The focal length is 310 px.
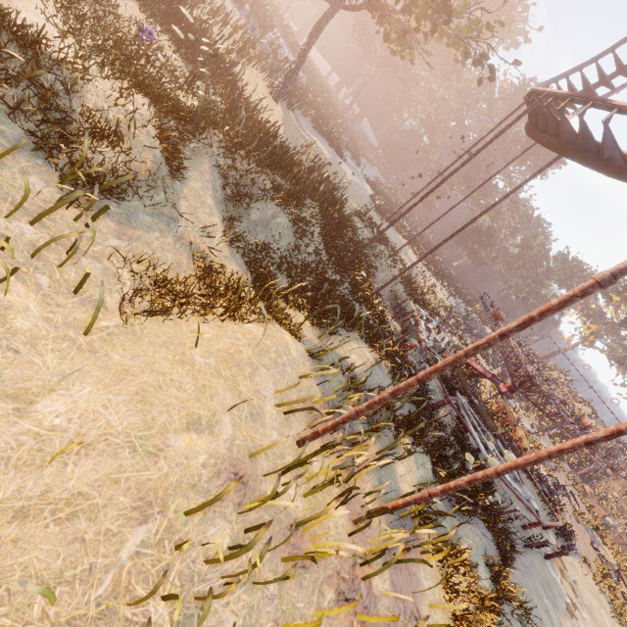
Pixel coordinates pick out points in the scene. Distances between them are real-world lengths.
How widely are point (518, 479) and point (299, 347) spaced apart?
11775 millimetres

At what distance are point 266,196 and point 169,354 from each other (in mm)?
6740

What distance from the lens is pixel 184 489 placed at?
3854 millimetres

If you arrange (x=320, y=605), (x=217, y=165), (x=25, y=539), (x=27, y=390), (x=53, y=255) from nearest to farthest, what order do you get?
(x=25, y=539) < (x=27, y=390) < (x=320, y=605) < (x=53, y=255) < (x=217, y=165)

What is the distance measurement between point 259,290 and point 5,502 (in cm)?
684

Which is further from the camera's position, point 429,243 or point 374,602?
point 429,243

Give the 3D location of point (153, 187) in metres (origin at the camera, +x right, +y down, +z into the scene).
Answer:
(-3.54, -2.78, 6.93)

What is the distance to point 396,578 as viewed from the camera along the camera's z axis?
6387 mm

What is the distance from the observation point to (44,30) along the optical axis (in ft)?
20.0

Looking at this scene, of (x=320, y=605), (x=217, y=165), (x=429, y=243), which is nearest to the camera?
(x=320, y=605)

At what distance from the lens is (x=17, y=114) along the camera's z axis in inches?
202

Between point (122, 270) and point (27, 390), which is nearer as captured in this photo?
point (27, 390)

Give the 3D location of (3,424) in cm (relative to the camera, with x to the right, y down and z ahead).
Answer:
(-331, 119, 335)

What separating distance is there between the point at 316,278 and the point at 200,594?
10447 millimetres

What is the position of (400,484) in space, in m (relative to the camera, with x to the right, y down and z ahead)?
(2.38, 4.70, 8.62)

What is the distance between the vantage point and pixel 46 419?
3590mm

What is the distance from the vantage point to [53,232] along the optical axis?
202 inches

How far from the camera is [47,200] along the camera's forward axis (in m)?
5.23

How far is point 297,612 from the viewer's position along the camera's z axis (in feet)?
13.8

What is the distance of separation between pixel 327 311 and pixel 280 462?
6.85 metres

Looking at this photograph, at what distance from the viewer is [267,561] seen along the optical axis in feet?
13.7

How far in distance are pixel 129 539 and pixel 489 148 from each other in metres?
81.9
